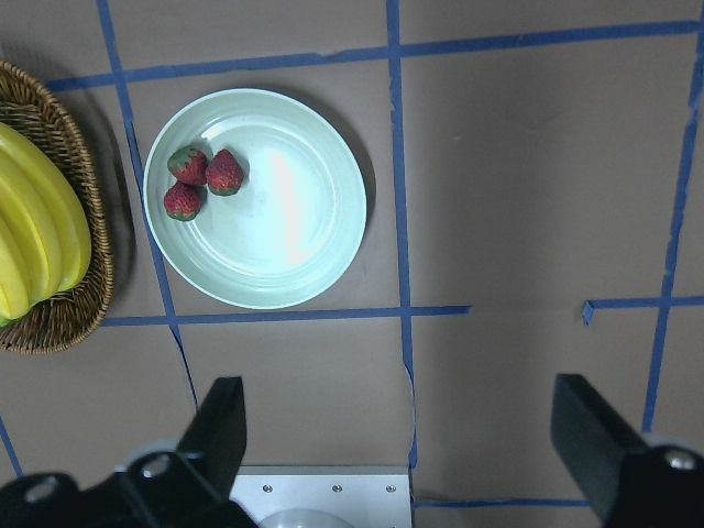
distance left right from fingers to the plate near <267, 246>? 10.6 centimetres left
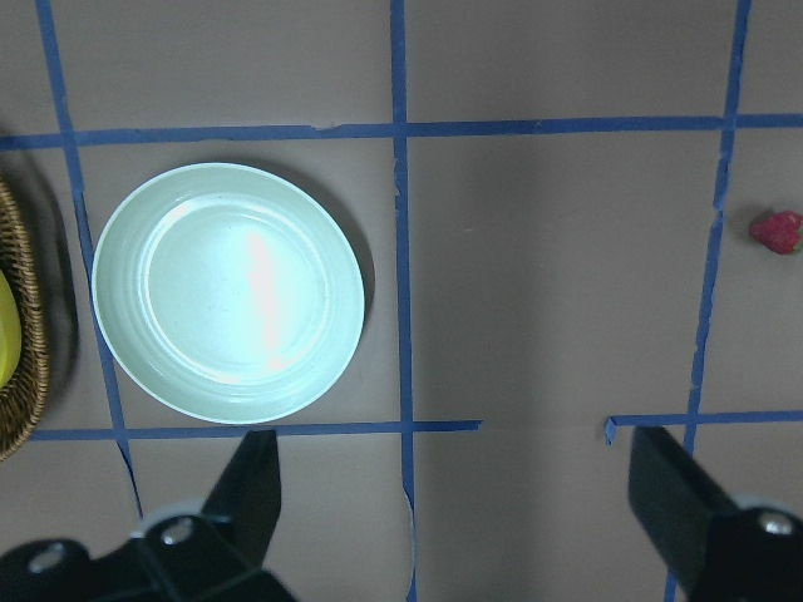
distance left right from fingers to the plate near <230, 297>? 15.8 centimetres left
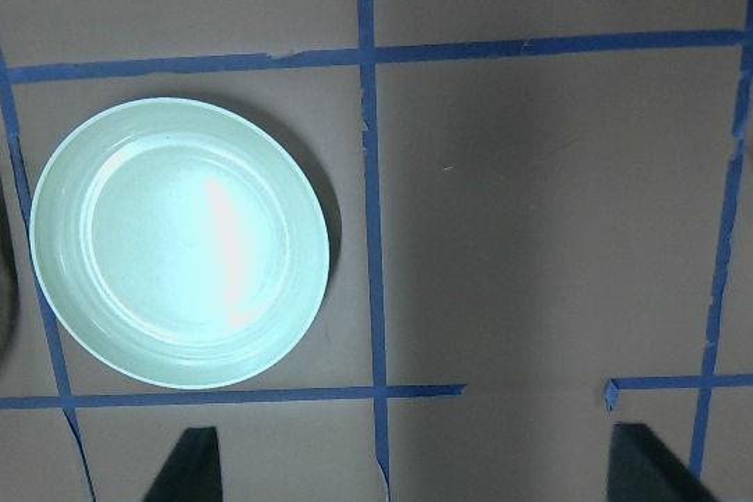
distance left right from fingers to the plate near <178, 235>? 14.7 centimetres left
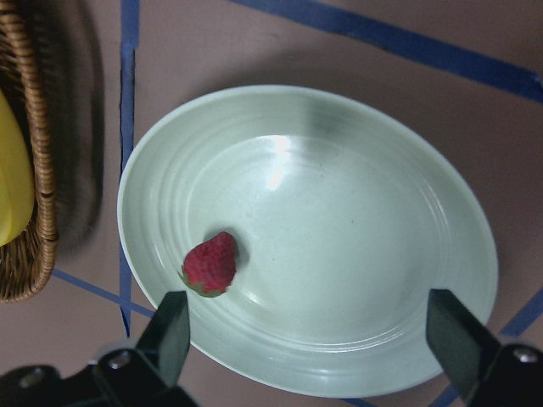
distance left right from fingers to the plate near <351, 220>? 2.5 centimetres right
